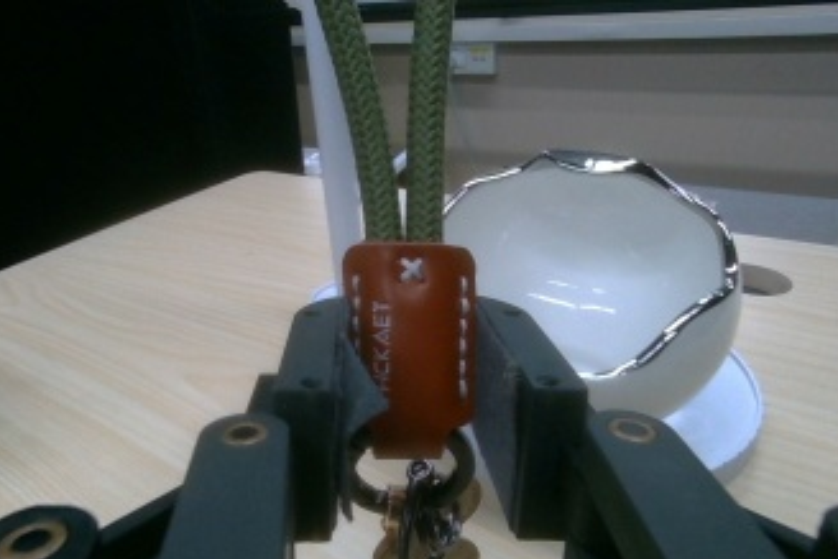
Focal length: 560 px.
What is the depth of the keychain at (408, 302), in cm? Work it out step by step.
Actual size ≈ 1.8 cm
Edge pixels: (351, 306), (474, 298)
Size in the image = √((474 - 351)² + (306 - 298)²) = 123 px
Distance from the camera = focal length × actual size / size in the image = 560 × 1.8 / 123 = 8.2 cm
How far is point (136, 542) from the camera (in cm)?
6.2
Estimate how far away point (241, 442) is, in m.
0.066
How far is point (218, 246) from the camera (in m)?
0.501
